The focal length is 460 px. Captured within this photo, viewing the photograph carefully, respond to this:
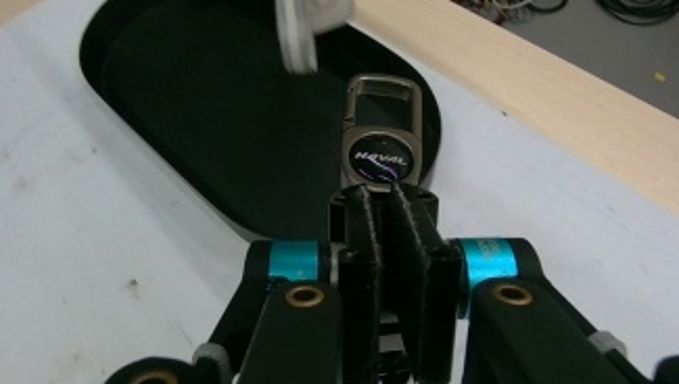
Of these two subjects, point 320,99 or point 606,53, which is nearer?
point 320,99

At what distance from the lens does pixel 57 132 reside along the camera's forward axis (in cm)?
33.8

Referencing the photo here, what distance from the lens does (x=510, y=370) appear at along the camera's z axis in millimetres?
60

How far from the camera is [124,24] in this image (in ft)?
1.241

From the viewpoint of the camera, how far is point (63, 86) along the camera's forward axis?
361mm

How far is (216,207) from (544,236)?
0.195m

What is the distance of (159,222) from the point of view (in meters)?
0.291

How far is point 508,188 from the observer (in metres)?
0.278

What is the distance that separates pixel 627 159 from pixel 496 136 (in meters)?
0.089

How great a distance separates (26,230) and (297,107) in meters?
0.201

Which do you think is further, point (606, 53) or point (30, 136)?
point (606, 53)

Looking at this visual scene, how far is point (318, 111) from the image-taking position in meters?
0.319

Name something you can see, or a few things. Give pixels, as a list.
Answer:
- dark key fob (381, 145)

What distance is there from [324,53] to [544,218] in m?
0.193

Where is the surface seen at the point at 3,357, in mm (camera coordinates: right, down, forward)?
(-197, 97, 257)

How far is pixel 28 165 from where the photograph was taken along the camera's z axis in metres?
0.326

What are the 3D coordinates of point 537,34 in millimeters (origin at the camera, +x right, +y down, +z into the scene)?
(515, -410, 1196)

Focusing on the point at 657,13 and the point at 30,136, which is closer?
the point at 30,136
